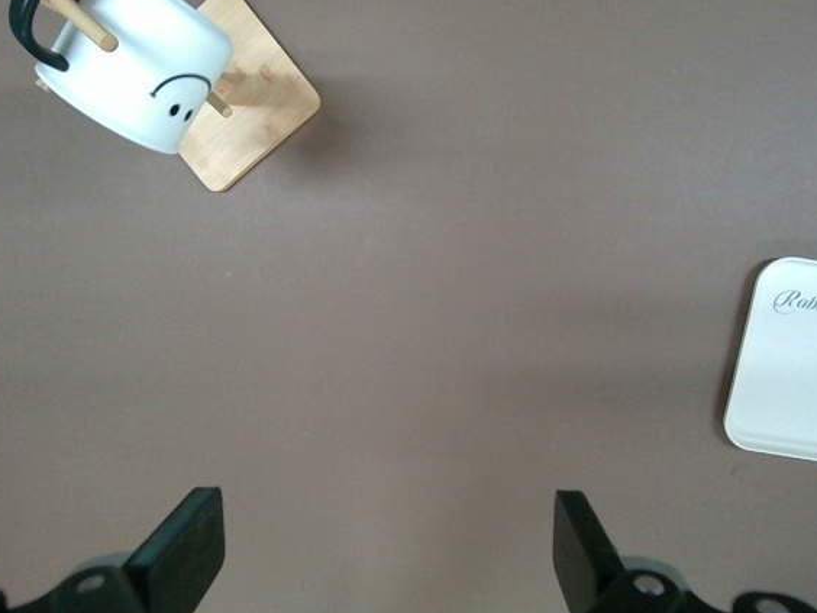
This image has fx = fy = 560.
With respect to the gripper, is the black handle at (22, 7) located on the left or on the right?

The black handle at (22, 7)? left.

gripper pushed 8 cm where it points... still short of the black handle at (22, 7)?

Yes

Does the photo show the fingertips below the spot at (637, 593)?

No.

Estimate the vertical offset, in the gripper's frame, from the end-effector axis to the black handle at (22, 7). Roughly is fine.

Shift 21 cm up.

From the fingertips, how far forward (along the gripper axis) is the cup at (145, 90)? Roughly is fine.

That'd be 20 cm.

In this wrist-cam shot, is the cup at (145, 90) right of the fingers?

No

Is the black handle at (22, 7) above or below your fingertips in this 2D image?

In the 2D image, the black handle at (22, 7) is above the fingertips.

